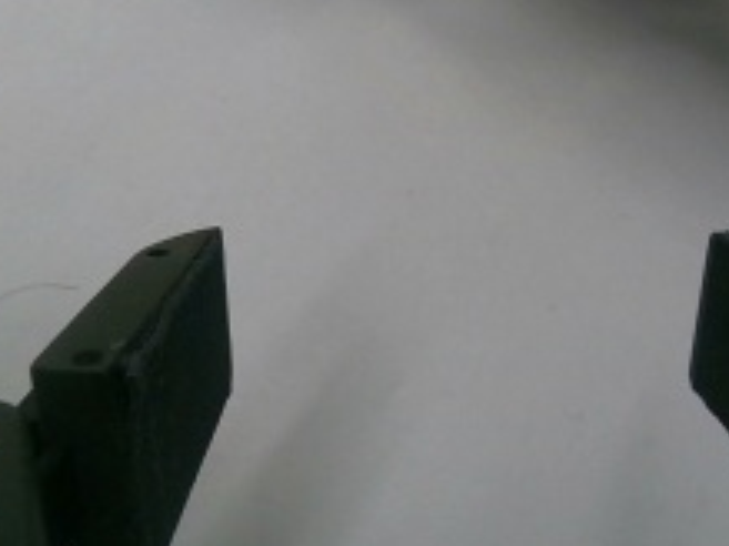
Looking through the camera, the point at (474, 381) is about 17 cm away.
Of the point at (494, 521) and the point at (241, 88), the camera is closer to the point at (494, 521).
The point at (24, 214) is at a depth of 17 cm.
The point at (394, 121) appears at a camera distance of 21 cm.
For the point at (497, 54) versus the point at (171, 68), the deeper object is the point at (497, 54).
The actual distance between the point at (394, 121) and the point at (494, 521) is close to 11 cm.
